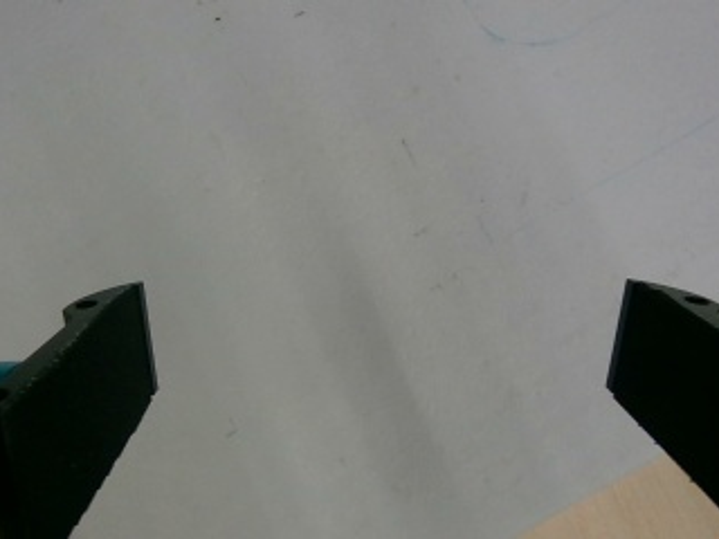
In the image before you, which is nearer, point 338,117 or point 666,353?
point 666,353

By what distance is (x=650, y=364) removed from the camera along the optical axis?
0.298ft

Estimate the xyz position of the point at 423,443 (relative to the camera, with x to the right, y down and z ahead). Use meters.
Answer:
(0.030, 0.081, 0.230)

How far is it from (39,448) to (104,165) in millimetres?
206

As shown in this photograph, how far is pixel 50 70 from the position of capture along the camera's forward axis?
236mm

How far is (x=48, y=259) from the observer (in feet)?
0.747

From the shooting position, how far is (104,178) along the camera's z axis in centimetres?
23.3

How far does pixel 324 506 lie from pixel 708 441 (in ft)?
0.600

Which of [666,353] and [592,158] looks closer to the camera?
[666,353]

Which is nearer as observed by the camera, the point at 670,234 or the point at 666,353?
the point at 666,353

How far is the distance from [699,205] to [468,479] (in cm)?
17.4

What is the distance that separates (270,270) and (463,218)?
0.097m

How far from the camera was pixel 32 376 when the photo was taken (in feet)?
0.204

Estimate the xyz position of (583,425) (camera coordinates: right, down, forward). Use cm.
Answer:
(10.4, 7.3, 23.5)

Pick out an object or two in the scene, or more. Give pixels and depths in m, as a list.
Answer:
- white sheet (335, 203): 0.238 m

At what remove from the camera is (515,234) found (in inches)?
9.51

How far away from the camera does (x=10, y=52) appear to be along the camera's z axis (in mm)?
236

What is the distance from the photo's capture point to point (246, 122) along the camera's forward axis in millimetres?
239
